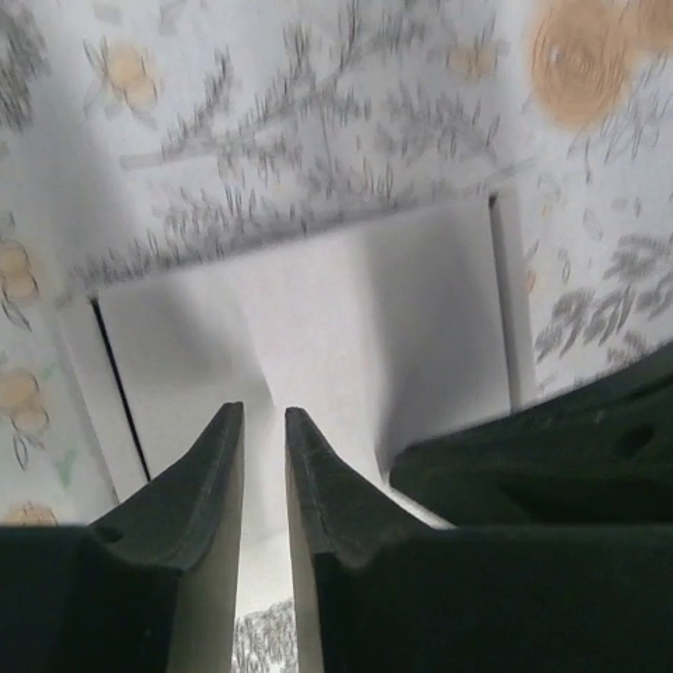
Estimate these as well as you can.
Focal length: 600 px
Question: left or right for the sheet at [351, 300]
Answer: Looks like right.

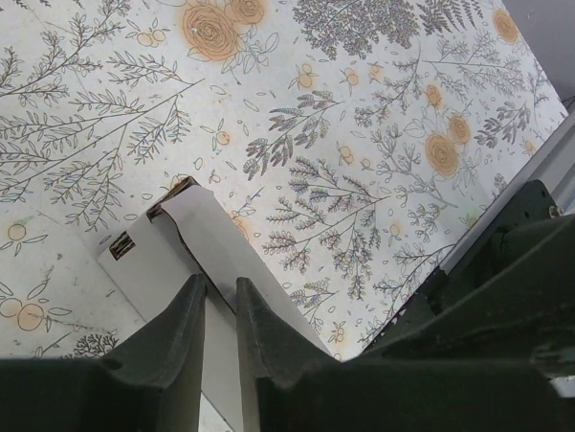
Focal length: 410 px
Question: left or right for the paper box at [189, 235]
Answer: Looks like left.

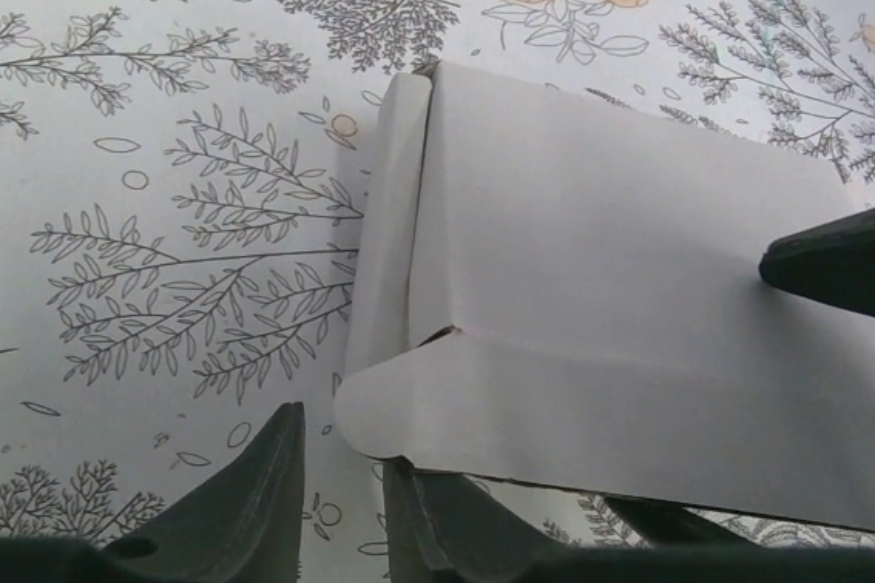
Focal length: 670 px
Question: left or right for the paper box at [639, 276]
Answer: Looks like right.

